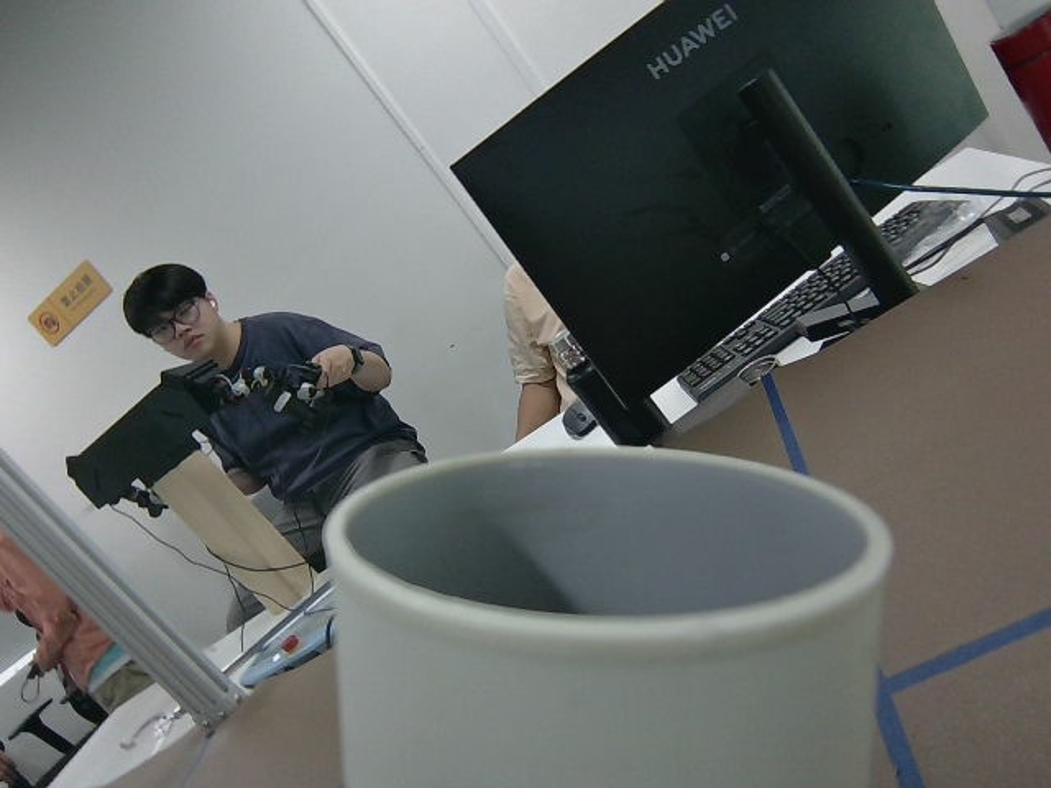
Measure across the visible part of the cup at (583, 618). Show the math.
Physical size: about 7.3 cm
Edge pixels: (337, 618), (879, 618)
Size in pixels = 879 - 337 = 542 px
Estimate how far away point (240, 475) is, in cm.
205.1
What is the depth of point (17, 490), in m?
0.89
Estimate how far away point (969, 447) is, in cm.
45.9
